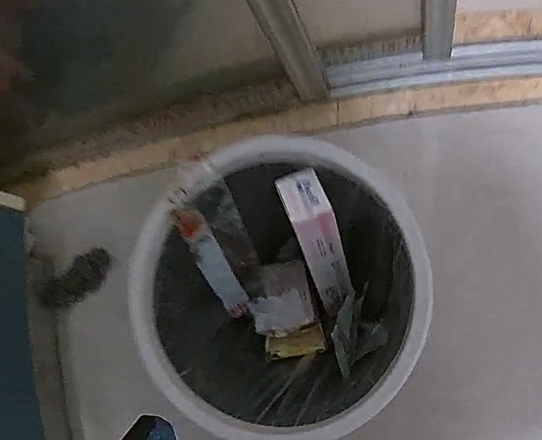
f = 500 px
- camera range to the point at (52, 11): 45.1 centimetres
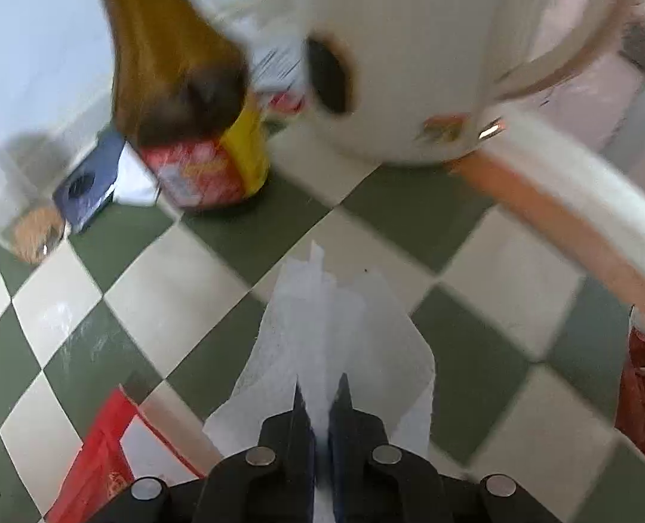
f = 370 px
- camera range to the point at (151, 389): 19.4 centimetres
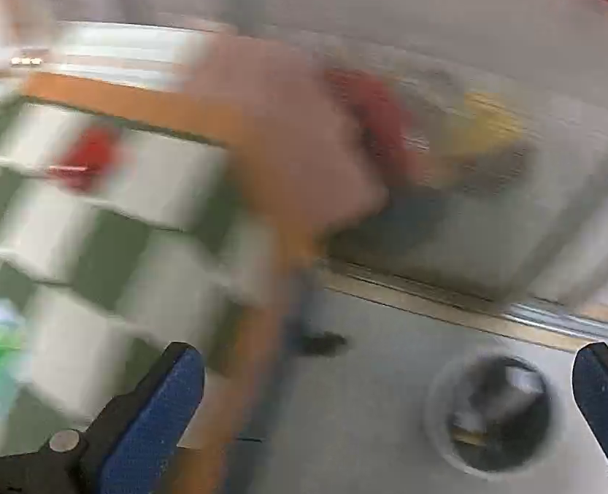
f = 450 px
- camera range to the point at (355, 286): 109.1 centimetres
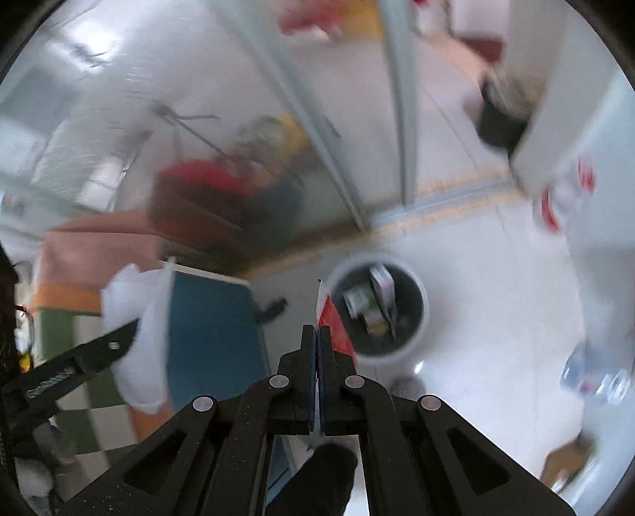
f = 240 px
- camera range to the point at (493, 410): 56.4 centimetres
